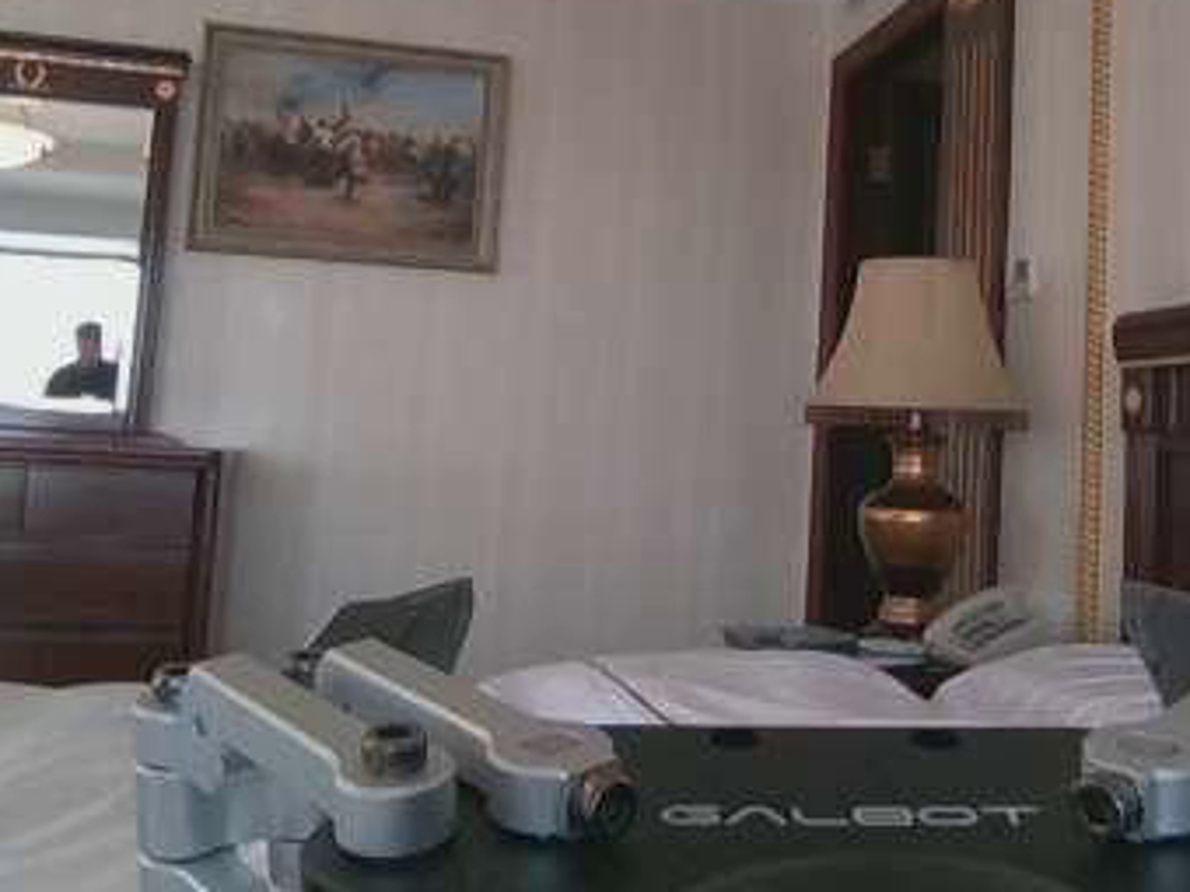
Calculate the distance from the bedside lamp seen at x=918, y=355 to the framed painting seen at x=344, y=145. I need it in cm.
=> They're about 183.1 cm apart.
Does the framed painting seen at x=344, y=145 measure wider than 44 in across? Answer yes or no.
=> no
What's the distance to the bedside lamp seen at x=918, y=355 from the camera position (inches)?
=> Its depth is about 100.8 in.
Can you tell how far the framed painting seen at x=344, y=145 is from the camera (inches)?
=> Somewhere near 143.7 in.
